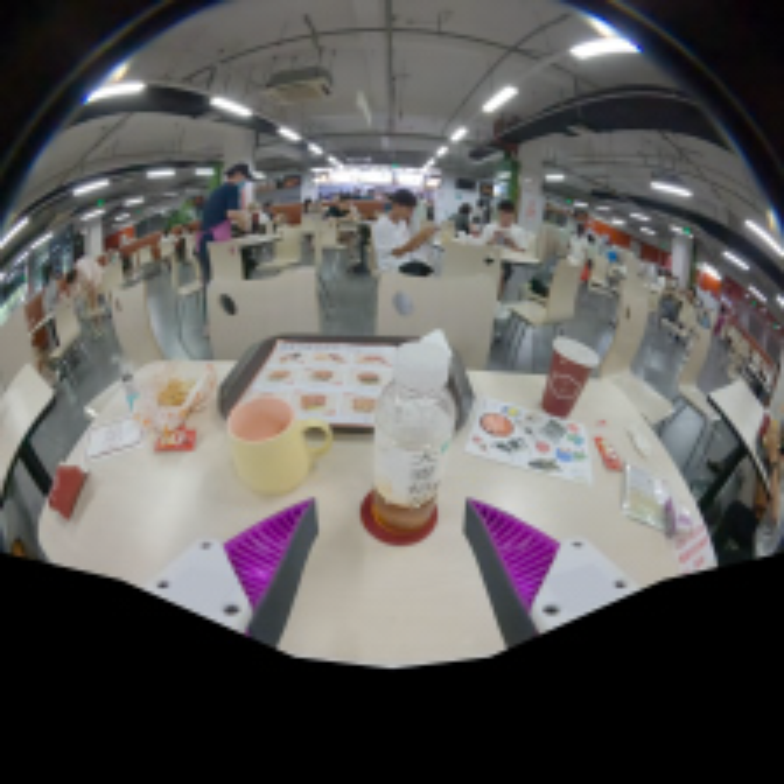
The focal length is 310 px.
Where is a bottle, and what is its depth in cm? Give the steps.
Location: (414, 414)
Opposite edges: (375, 436), (448, 438)
Span in pixels = √((448 − 375)² + (438 − 436)²) = 73 px
True span ≈ 5.8 cm
Depth = focal length × true span ÷ span in pixels = 310 × 5.8 ÷ 73 = 24.6 cm
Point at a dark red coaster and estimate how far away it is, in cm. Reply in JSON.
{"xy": [386, 533], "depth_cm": 31.3}
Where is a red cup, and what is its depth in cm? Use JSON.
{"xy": [572, 362], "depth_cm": 43.3}
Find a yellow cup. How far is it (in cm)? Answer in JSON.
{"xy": [271, 453], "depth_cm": 30.9}
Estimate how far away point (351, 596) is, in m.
0.25
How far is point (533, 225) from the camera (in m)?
5.58
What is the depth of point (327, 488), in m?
0.36
